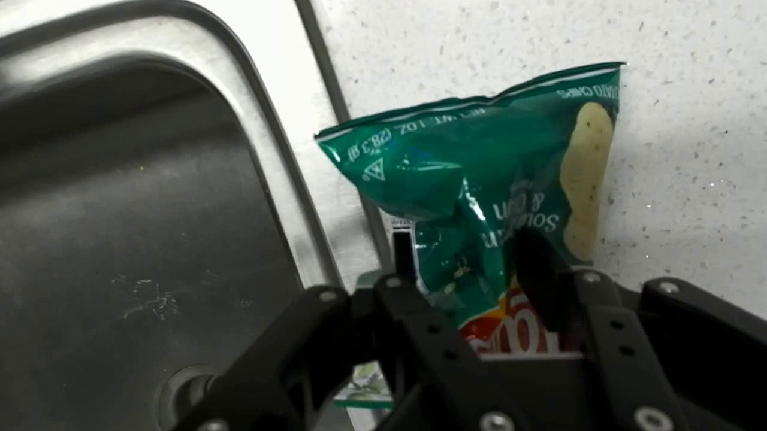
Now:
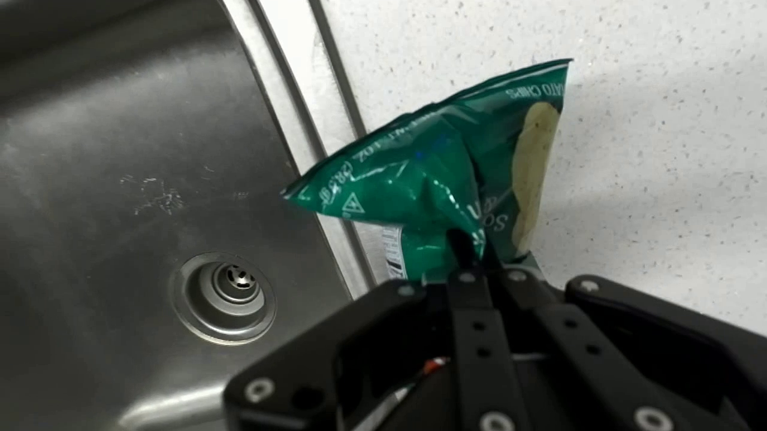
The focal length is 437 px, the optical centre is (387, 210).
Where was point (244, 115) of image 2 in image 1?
[255, 217]
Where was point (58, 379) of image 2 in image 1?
out of view
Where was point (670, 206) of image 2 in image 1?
out of view
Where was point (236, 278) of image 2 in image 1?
hidden
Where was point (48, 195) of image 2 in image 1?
[30, 292]
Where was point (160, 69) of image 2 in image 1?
[167, 164]
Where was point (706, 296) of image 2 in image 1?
out of view
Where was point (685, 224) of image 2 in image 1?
out of view
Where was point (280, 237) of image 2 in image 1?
hidden
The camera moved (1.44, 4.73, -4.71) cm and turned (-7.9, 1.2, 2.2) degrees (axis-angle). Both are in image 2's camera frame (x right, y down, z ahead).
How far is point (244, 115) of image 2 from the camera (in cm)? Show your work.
Match in image 1: (255, 217)
Lens distortion: small
With the camera's turn undone = (255, 217) rotated by (7.9, -1.2, -2.2) degrees = (243, 162)
Parallax in y = 162 - 115 = 47 px
Pixels from centre = 162 - 210 = -48 px
Depth = (focal length * move down - pixels from centre * move ahead) / parallax = (437 * 4.73 - (-48) * (-4.71)) / 47 = (2067.01 - 226.08) / 47 = 1840.93 / 47 = 39.2 cm
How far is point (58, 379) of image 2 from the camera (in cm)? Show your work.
Match in image 1: out of view, so can't triangulate
Depth by eye ≈ 47.8 cm
